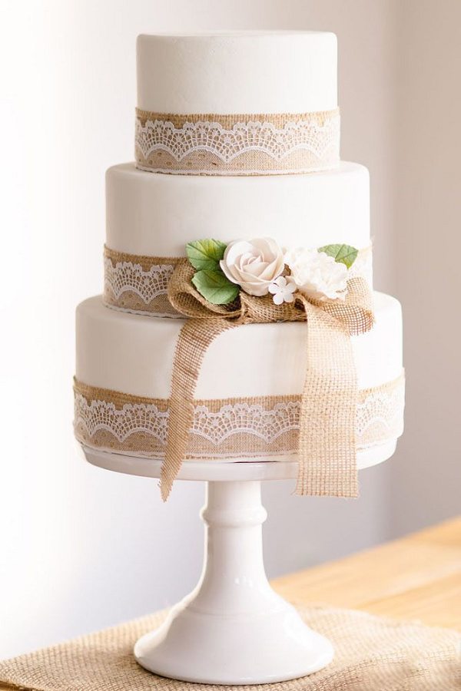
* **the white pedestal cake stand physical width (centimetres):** 26
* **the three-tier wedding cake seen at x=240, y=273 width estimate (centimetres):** 23
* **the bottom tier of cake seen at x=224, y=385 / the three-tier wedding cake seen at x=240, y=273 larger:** three-tier wedding cake
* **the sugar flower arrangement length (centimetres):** 12
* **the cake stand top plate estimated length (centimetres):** 24
